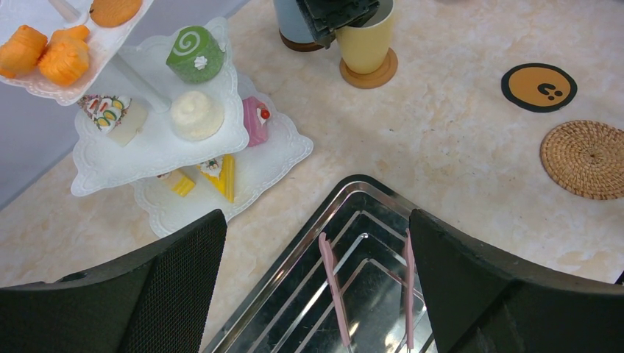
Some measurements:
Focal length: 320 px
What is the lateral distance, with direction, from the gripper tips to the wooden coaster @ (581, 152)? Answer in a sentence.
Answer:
For the fingers to line up with the wooden coaster @ (581, 152), the hand should shift 329 millimetres right.
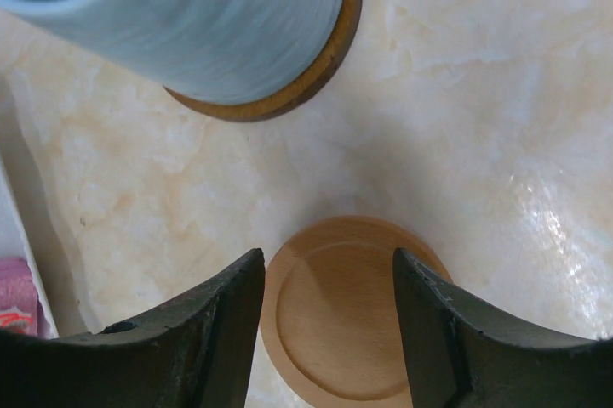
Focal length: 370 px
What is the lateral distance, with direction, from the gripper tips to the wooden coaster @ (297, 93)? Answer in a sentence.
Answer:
For the fingers to line up with the wooden coaster @ (297, 93), the hand should shift 14 millimetres left.
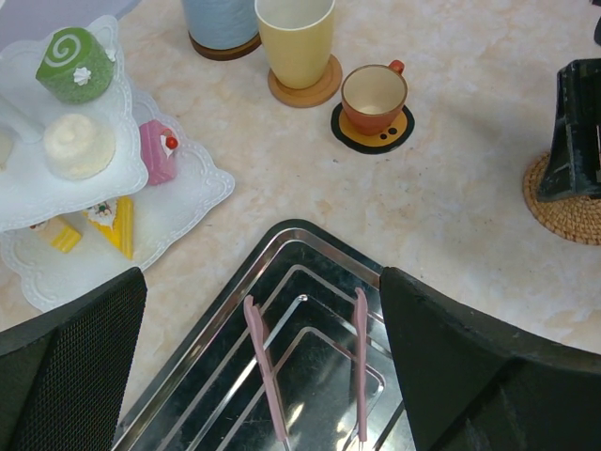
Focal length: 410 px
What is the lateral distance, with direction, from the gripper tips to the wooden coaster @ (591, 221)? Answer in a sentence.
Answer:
For the fingers to line up with the wooden coaster @ (591, 221), the hand should shift 313 millimetres right.
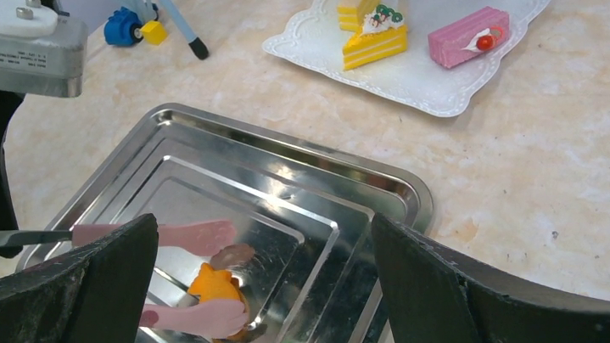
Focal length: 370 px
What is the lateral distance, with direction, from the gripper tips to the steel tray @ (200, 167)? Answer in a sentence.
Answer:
For the fingers to line up with the steel tray @ (200, 167), the hand should shift 74 millimetres left.
